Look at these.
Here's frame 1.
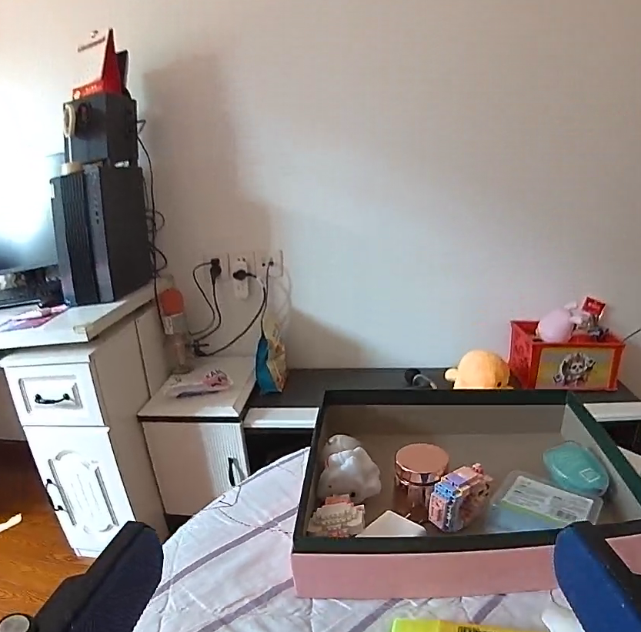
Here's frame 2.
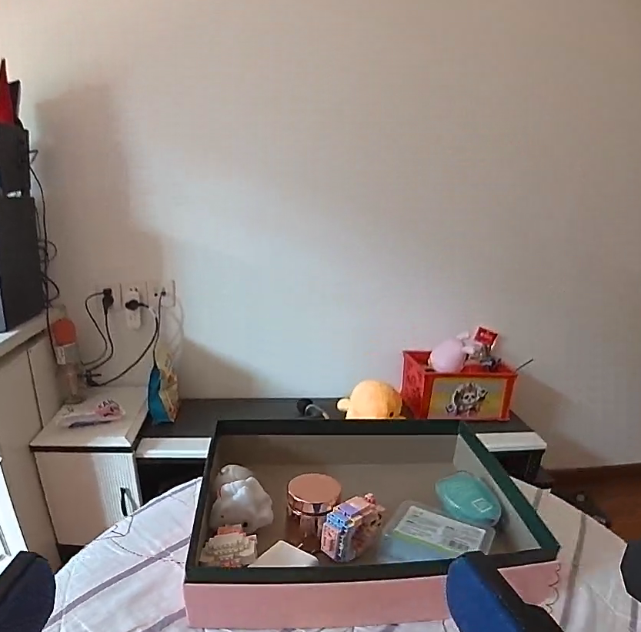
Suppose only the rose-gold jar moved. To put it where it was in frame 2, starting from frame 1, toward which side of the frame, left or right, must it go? Left
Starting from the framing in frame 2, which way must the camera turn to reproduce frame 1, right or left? Left
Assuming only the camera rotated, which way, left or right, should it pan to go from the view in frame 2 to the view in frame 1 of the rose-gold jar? Left
